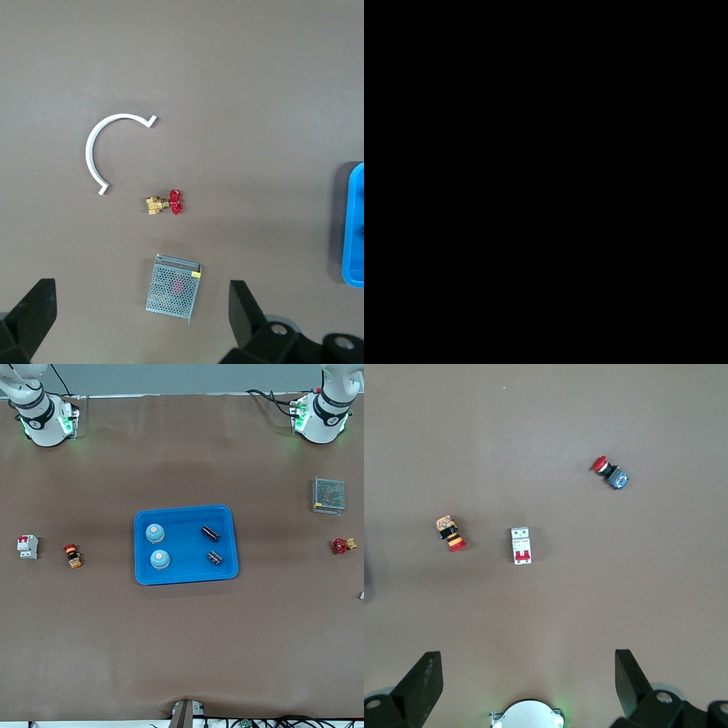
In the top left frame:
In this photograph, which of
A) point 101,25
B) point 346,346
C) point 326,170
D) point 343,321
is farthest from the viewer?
point 343,321

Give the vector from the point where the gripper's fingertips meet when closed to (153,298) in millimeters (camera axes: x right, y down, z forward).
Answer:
(-40, 189, 470)

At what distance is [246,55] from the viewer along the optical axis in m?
0.599

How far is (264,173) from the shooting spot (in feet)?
2.068

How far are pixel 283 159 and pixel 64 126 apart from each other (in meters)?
0.465

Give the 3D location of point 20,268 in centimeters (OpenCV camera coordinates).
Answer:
(-37.6, 20.2, 65.1)

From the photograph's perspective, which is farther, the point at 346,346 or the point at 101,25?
the point at 101,25

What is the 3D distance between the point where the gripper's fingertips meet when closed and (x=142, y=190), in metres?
0.475

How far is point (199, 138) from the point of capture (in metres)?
0.618

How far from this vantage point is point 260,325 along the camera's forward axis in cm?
11.5

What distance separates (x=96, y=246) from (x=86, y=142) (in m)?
0.232

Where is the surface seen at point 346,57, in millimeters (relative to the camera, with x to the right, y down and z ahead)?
(325, -245, 603)

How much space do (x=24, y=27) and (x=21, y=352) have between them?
2.245 feet

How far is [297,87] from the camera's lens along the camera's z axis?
1.997ft

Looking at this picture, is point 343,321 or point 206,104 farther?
point 343,321

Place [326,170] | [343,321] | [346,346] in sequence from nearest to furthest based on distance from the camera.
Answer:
[346,346], [326,170], [343,321]

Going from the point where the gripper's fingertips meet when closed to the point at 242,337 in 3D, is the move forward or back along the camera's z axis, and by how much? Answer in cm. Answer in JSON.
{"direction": "back", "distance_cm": 3.7}

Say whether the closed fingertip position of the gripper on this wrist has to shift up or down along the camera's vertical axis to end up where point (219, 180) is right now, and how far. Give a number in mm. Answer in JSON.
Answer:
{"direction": "up", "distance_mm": 68}

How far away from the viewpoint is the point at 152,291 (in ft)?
2.066

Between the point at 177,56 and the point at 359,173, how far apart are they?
42.9 centimetres

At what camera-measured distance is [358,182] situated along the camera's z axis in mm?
631

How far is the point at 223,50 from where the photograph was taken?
597 millimetres

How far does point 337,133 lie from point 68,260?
0.638 meters

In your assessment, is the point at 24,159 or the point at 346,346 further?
the point at 24,159

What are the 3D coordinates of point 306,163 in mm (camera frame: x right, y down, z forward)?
(256, -38, 629)

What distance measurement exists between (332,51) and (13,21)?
2.125ft

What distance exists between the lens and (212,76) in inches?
23.73
